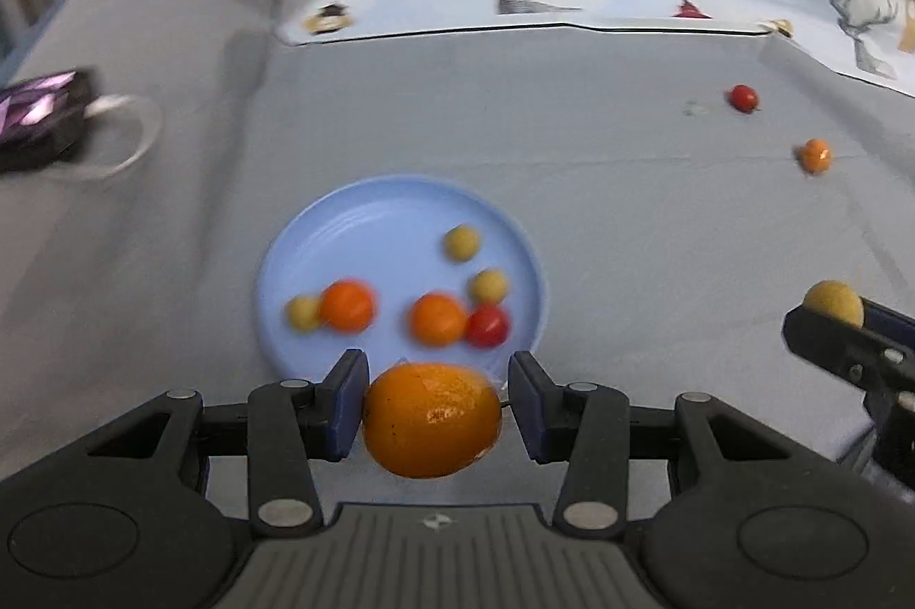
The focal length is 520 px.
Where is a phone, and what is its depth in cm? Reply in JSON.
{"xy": [31, 124], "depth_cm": 23.6}
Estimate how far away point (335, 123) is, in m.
0.481
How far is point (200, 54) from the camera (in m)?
0.367
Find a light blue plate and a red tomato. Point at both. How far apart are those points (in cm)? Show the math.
Light blue plate: pixel (380, 231), depth ≈ 39.8 cm
Red tomato: pixel (489, 326), depth ≈ 33.8 cm
Difference in the image plane ≈ 10.0 cm
Depth difference = 39.8 - 33.8 = 6.0 cm
Straight-line distance = √(difference in the image plane² + depth difference²) = √(10.0² + 6.0²) = 11.7 cm
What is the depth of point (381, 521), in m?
0.059
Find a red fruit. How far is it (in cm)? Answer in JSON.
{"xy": [744, 99], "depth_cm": 51.1}
